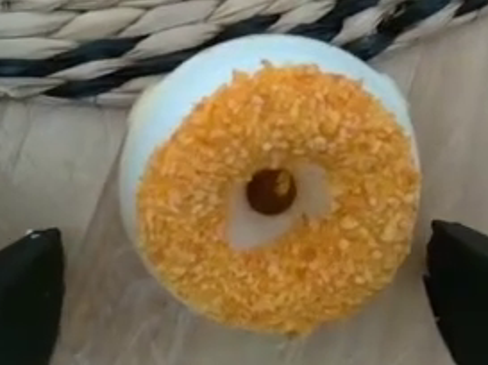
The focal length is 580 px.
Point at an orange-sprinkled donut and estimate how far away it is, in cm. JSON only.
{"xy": [270, 199], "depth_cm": 9.4}
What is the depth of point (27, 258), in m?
0.089
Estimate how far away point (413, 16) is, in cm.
10.7
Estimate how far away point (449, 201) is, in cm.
11.2
